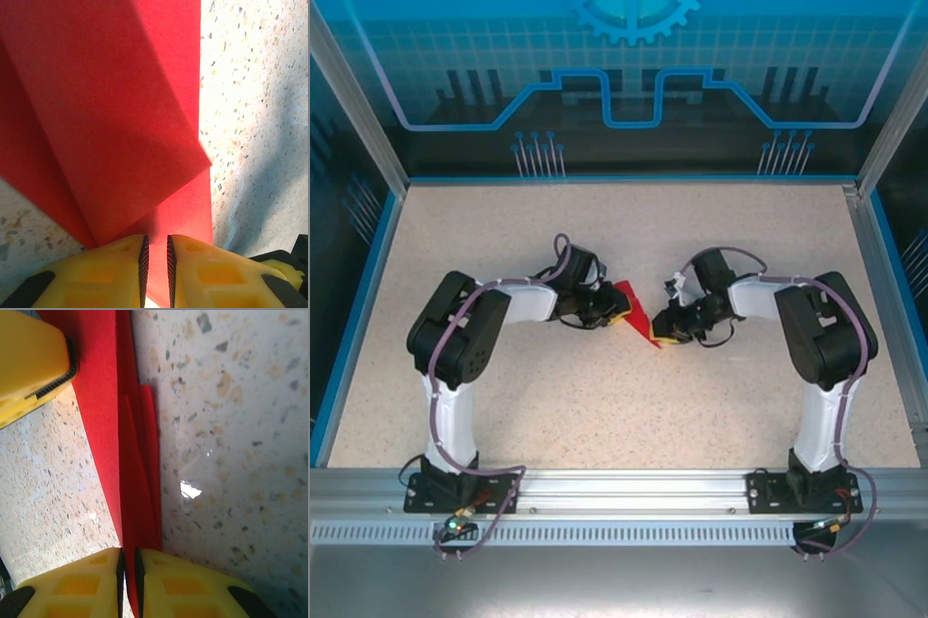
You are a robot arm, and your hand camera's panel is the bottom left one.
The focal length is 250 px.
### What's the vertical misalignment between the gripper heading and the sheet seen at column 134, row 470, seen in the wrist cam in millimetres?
up: 34 mm

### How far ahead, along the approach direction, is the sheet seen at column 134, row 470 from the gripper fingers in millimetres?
5 mm

